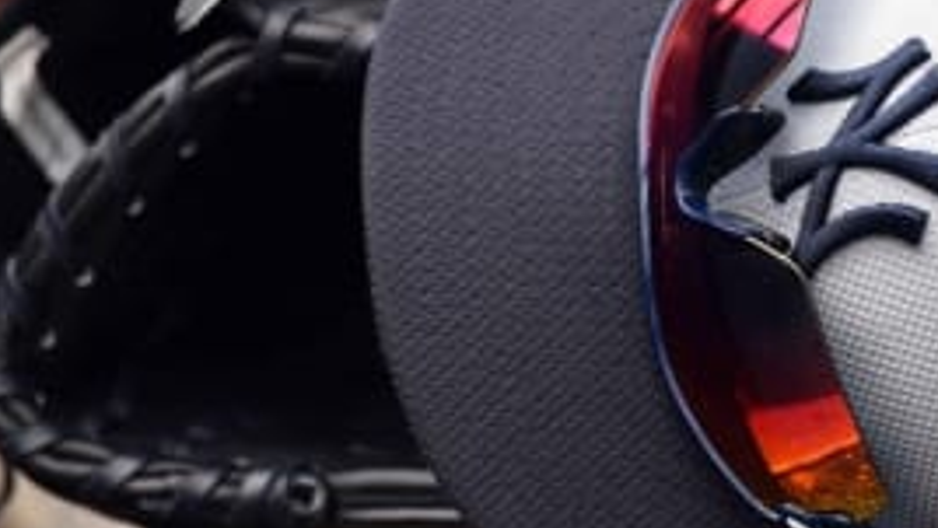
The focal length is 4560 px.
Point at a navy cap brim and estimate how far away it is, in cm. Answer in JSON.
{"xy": [575, 277], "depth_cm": 96.0}
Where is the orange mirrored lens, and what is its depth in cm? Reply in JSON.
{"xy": [722, 274], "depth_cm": 95.2}
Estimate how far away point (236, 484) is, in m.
0.992
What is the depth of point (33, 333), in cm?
100.1
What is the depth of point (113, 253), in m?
0.995
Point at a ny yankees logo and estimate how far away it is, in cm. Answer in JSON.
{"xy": [866, 152], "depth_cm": 93.2}
